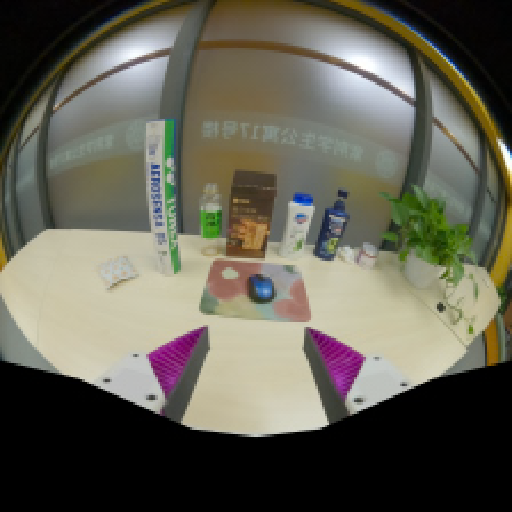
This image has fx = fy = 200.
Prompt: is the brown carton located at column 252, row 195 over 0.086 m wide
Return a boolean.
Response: true

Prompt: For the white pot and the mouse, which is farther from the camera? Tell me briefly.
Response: The white pot, it's more distant.

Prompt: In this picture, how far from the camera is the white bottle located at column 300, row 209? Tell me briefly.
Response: It's about 0.536 m away.

